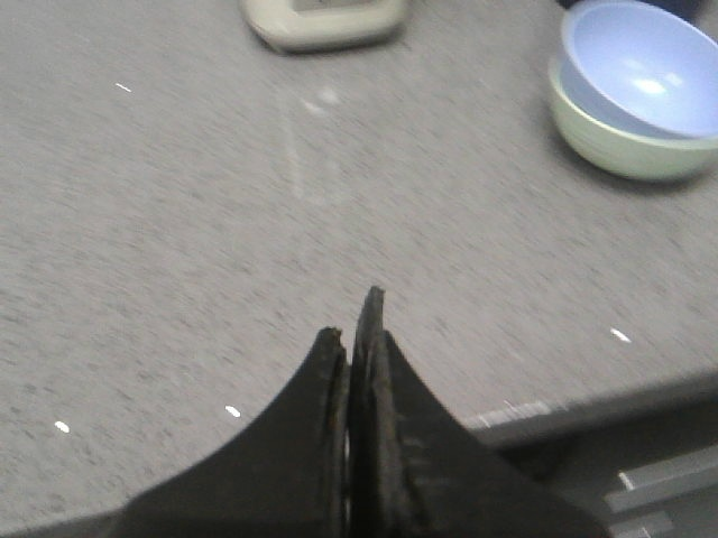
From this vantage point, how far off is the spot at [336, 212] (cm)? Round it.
Close to 39 centimetres.

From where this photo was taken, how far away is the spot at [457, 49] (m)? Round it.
0.53 metres.

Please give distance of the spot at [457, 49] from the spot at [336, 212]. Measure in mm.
Straight line: 246 millimetres.

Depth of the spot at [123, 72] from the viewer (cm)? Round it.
The depth is 51 centimetres.

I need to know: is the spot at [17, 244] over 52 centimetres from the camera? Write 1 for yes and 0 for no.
0

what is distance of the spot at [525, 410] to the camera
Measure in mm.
It's 293 millimetres away.

